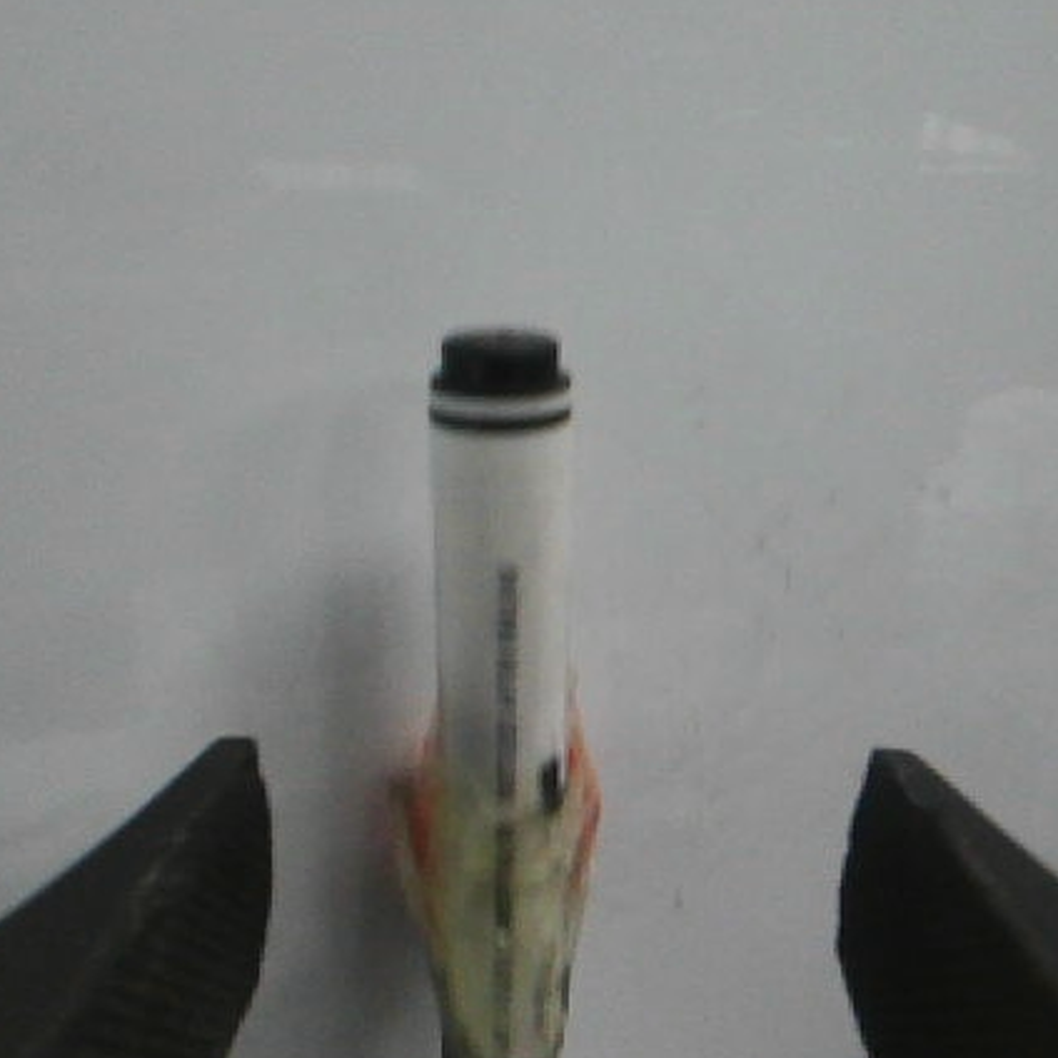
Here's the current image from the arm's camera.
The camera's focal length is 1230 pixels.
What's the distance to the black cap from the camera position?
12.8 cm
wondering how long the black cap is
1.3 cm
